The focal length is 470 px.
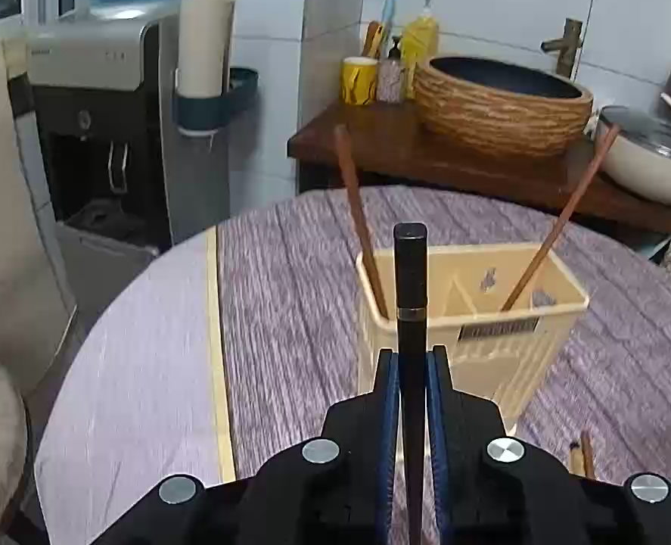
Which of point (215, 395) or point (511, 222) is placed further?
point (511, 222)

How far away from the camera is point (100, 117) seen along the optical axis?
0.70 meters

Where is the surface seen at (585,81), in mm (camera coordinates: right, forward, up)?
(639, 1007, 500)

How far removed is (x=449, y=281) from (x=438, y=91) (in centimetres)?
59.7

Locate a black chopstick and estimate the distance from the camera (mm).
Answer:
(411, 295), 104 mm

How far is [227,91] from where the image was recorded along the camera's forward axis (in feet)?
2.37

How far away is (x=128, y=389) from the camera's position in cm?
38.0

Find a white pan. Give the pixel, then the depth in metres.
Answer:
(661,158), 0.648 metres

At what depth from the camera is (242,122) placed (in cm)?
94.5

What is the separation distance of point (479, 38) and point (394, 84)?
0.27 m

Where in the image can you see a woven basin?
(503, 107)

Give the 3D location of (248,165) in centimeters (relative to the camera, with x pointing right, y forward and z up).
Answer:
(-19.8, 100.1, 23.3)

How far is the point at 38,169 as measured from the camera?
2.660ft

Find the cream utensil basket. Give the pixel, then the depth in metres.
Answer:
(509, 341), 0.271 metres

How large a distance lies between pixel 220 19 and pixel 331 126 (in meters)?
0.37

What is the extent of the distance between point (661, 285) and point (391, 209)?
40.5cm

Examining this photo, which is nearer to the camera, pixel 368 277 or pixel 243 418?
pixel 368 277

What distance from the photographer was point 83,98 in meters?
0.68

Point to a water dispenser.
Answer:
(124, 129)

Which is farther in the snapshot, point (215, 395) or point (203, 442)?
point (215, 395)

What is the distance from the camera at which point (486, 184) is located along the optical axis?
0.78m

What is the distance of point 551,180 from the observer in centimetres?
76.9
